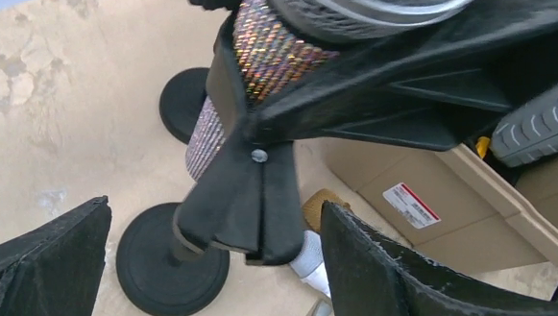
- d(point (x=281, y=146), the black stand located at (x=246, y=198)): 2.0 centimetres
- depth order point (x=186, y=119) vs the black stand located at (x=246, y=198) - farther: point (x=186, y=119)
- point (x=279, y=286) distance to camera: 43.7 centimetres
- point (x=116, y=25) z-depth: 51.1 centimetres
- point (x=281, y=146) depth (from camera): 12.4 centimetres
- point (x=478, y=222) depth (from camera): 40.5 centimetres
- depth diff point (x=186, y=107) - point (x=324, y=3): 39.4 centimetres
